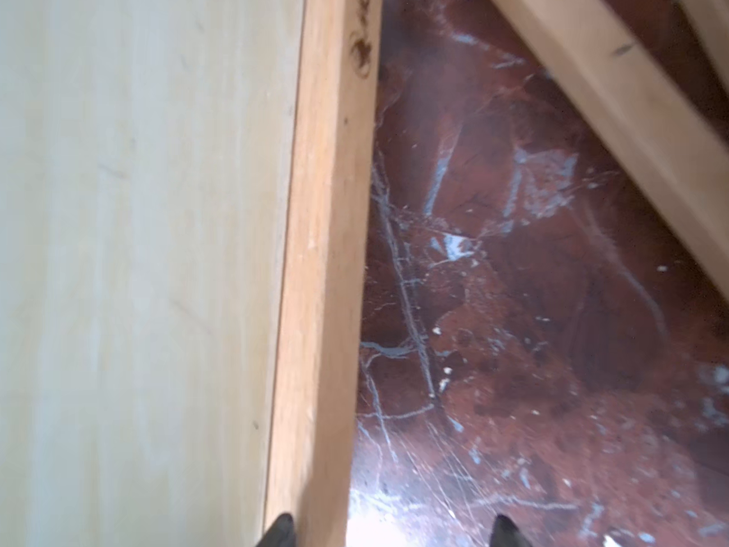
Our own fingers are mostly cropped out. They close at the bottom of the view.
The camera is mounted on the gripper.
range to the wooden strip seen at (710, 179) from gripper tips: 5.3 inches
